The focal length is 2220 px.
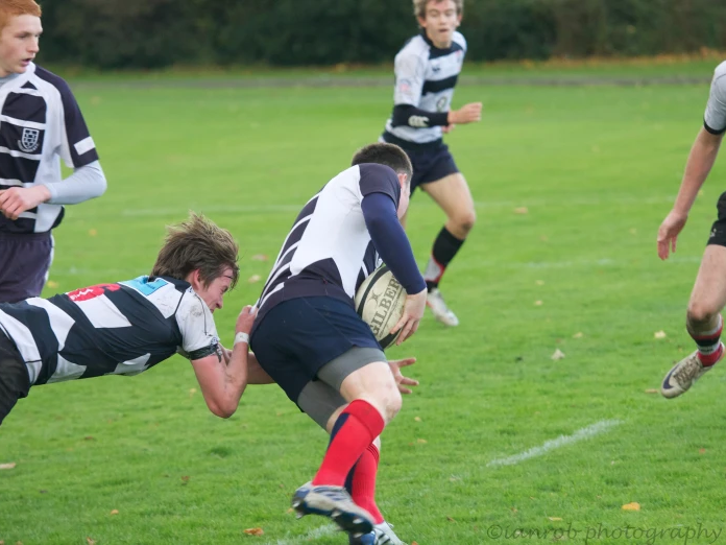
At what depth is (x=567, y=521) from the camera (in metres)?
10.1

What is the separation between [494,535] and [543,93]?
56862 mm

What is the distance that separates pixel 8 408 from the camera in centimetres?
914

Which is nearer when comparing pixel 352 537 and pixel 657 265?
pixel 352 537

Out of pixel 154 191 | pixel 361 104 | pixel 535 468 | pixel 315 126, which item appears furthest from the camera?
pixel 361 104

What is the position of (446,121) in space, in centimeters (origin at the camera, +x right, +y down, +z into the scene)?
(70, -126, 1859)

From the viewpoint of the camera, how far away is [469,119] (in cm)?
1789

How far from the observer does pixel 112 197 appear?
34.1 meters

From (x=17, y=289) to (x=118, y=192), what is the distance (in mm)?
23516

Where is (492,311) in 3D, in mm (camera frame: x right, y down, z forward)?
(1136, 342, 19419)

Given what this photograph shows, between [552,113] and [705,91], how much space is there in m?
8.01

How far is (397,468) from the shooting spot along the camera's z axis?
477 inches

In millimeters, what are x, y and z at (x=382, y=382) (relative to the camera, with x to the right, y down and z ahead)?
(80, 455, 9180)

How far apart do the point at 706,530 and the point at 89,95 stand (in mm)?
66586

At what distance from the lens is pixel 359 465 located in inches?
386

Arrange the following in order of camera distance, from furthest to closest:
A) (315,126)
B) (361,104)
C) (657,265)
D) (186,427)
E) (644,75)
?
(644,75), (361,104), (315,126), (657,265), (186,427)

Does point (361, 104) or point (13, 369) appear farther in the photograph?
point (361, 104)

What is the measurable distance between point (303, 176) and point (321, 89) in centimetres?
3969

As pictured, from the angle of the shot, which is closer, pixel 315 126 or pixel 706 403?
pixel 706 403

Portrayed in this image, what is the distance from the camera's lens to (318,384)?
9860mm

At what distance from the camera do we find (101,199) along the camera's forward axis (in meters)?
34.0

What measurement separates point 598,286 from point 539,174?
14.6 metres

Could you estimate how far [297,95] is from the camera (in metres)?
70.9
